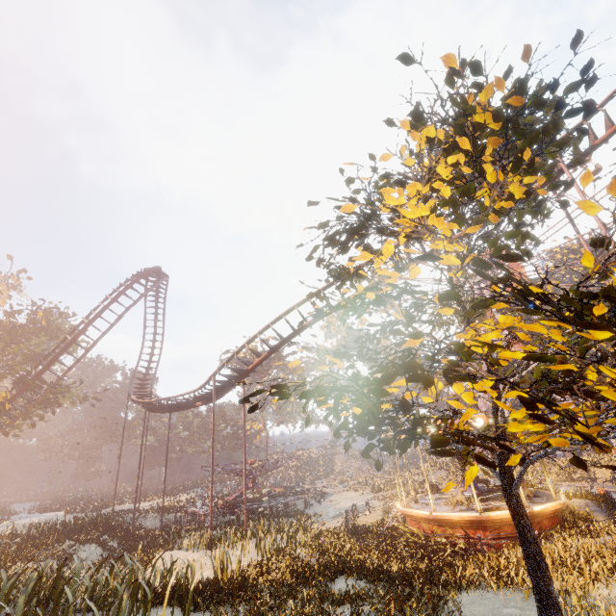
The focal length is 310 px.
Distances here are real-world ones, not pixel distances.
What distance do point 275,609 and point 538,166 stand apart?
390 inches

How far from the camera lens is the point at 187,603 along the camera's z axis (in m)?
6.66

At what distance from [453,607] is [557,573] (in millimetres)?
2623

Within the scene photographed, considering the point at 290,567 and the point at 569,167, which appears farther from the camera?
the point at 569,167

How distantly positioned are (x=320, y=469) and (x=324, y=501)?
27187mm

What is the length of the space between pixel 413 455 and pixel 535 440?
74596mm

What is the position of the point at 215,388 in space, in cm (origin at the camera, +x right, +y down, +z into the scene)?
(-597, 517, 1981)

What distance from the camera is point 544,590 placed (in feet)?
10.7

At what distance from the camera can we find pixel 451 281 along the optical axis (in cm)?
475

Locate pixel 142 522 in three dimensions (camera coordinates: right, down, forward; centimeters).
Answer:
(-1443, 1872, 2692)

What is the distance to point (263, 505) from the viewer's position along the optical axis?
81.9ft

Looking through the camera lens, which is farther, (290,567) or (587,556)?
(290,567)

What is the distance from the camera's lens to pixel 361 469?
5319 cm

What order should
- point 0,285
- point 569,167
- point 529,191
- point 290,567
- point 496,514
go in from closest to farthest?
1. point 529,191
2. point 290,567
3. point 496,514
4. point 569,167
5. point 0,285

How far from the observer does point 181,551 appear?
16109 millimetres

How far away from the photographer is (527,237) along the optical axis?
349 centimetres

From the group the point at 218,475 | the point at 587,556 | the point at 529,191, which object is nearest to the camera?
the point at 529,191

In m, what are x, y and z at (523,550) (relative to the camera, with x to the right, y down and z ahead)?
(2.43, 2.73, 3.47)

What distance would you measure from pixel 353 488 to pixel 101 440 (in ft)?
203

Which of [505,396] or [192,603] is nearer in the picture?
[505,396]

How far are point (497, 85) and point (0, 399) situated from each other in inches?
1279

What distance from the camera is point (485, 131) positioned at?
12.0ft

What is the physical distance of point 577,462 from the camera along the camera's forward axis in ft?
12.8
